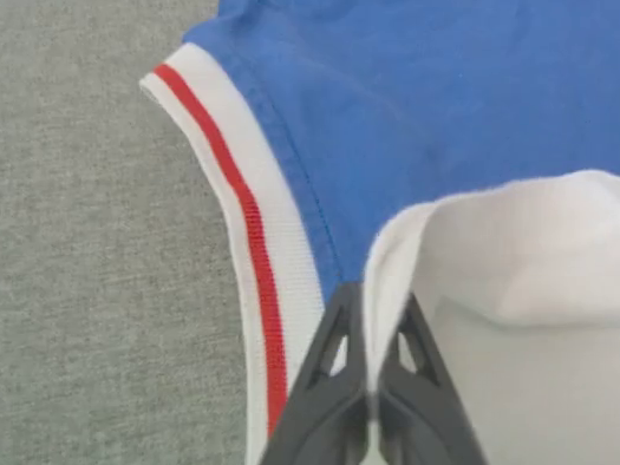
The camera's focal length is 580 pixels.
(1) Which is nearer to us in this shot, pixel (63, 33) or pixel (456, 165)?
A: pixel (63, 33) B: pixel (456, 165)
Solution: B: pixel (456, 165)
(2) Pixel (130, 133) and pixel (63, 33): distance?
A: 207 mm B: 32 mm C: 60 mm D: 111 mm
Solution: C: 60 mm
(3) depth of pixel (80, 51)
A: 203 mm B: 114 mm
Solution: A: 203 mm
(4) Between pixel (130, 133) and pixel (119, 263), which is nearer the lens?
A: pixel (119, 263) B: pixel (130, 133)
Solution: A: pixel (119, 263)
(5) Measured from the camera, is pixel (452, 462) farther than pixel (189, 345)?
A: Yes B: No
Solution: B: No
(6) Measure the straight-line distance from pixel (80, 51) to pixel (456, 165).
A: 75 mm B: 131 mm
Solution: B: 131 mm
